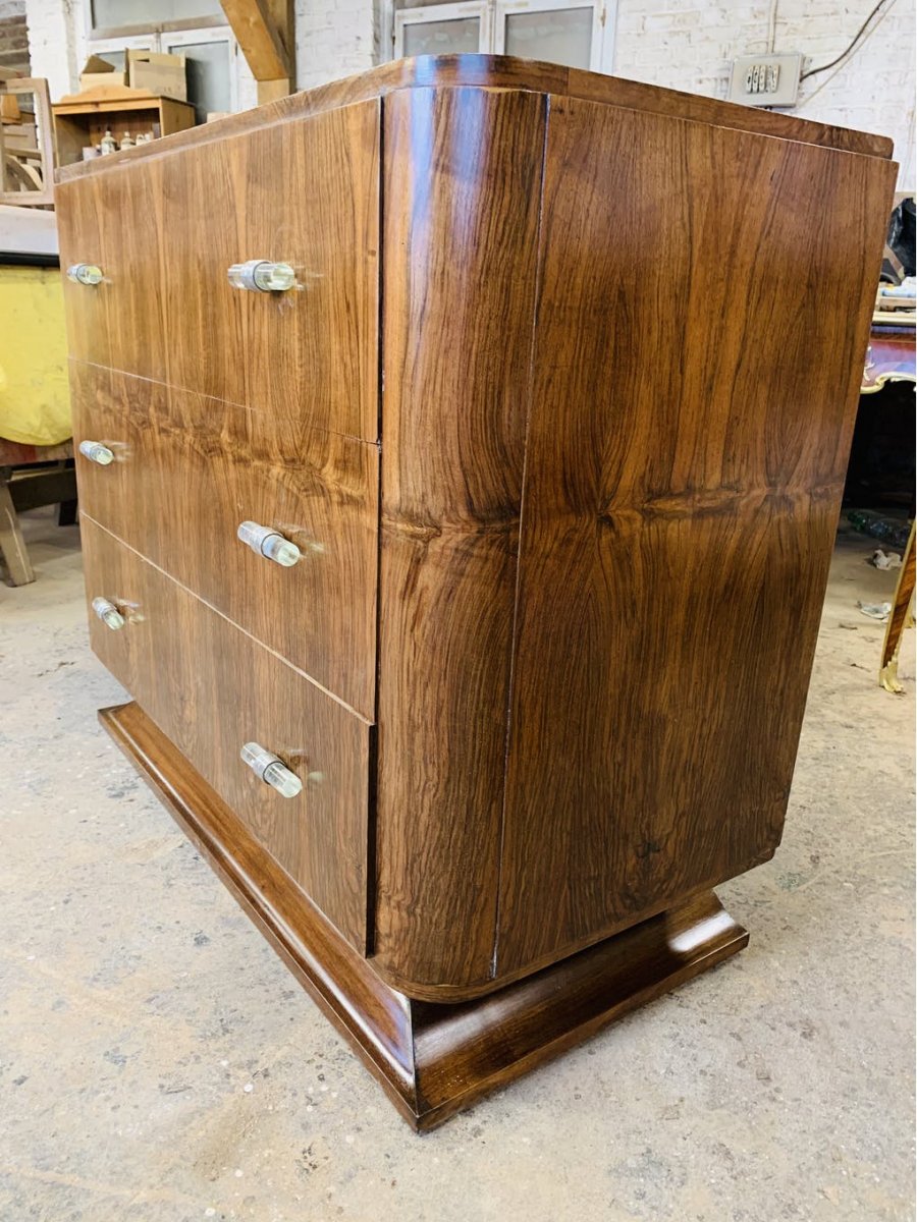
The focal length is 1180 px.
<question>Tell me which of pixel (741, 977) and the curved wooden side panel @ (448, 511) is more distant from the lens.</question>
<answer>My answer is pixel (741, 977).</answer>
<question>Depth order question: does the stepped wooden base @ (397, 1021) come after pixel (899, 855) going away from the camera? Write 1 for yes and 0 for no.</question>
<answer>0</answer>
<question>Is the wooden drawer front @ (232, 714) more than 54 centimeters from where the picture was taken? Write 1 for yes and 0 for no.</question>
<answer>1</answer>
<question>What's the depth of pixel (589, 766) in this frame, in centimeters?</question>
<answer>That's 103.9 centimeters.</answer>
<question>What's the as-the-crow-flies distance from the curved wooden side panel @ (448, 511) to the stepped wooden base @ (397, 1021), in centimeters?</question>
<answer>My estimate is 50.4 centimeters.</answer>
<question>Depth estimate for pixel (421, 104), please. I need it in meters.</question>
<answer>Roughly 0.834 meters from the viewpoint.</answer>
